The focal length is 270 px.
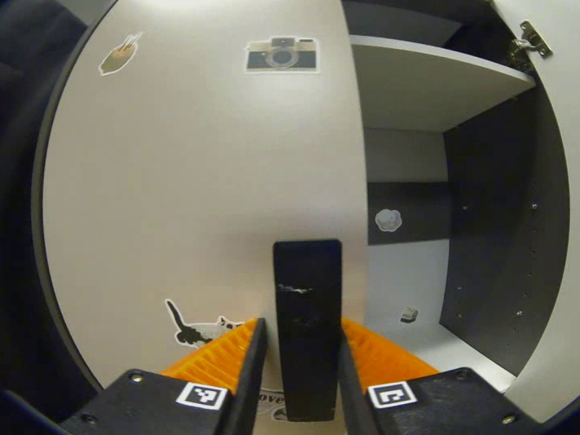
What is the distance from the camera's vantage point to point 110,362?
0.15m

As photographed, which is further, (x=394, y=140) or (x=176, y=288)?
(x=394, y=140)

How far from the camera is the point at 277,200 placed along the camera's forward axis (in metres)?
0.14

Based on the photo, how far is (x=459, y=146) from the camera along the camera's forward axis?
0.34 m

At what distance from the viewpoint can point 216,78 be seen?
0.445 feet

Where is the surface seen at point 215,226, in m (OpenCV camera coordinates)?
(-0.041, 0.006, 0.140)

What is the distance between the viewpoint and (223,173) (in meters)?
0.14

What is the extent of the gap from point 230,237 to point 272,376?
0.11 m

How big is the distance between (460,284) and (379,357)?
38.3cm

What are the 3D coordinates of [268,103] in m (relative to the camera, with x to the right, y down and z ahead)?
(-0.013, -0.074, 0.136)

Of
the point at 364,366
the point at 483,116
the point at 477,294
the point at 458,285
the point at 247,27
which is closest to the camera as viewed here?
the point at 364,366

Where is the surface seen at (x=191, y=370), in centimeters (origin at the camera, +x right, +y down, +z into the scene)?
(-4.0, 7.1, 8.3)

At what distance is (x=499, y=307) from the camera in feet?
0.84

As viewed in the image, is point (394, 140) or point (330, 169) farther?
point (394, 140)

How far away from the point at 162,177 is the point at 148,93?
0.229 ft

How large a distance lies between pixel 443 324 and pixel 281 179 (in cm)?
49.2

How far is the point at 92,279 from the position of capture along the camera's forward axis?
14.4 cm

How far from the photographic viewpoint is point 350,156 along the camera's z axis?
5.37 inches

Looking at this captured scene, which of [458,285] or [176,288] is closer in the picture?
[176,288]

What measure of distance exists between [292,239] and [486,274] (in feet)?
1.12

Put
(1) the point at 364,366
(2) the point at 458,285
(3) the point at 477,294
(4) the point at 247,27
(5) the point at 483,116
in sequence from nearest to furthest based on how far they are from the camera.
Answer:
(1) the point at 364,366 < (4) the point at 247,27 < (5) the point at 483,116 < (3) the point at 477,294 < (2) the point at 458,285

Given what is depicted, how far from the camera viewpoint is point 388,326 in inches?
17.24

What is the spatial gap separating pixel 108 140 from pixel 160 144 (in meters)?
0.05
